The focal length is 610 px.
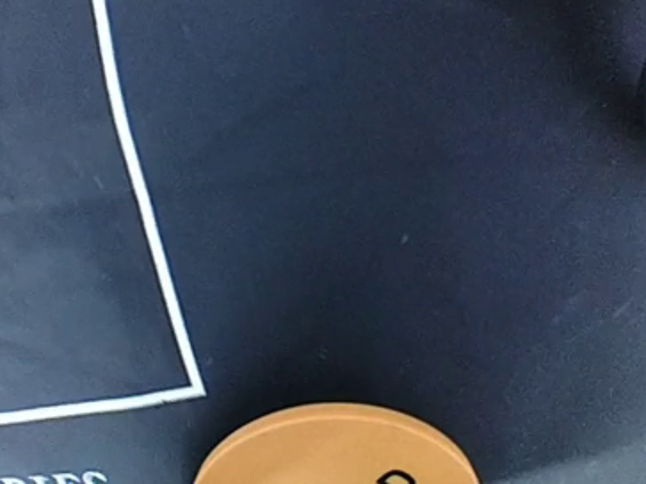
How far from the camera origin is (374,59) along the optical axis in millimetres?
84

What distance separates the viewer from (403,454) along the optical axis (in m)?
0.080

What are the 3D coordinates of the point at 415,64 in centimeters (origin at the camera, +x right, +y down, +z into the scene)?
(1.3, -2.5, 8.4)

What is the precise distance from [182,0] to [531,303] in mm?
72

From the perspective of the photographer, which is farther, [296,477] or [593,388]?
[593,388]

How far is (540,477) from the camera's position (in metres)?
0.106

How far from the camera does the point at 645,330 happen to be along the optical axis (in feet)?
0.327

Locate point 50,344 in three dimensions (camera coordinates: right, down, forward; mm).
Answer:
(-44, 17, 92)

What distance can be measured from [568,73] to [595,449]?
7.1 cm

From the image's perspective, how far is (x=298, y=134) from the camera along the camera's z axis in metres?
0.086

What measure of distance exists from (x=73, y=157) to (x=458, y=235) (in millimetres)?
59

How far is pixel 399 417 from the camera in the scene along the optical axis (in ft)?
0.264

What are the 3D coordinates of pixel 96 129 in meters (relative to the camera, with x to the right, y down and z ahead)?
(-0.033, -0.016, 0.084)

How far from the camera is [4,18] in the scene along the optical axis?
0.078 metres

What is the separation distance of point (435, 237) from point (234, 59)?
0.040 m

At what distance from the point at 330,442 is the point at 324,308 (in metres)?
0.022

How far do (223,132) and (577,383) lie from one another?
0.075m

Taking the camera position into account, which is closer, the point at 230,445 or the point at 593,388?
the point at 230,445

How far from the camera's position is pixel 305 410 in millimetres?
81

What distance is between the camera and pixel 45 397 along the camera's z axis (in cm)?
9.4
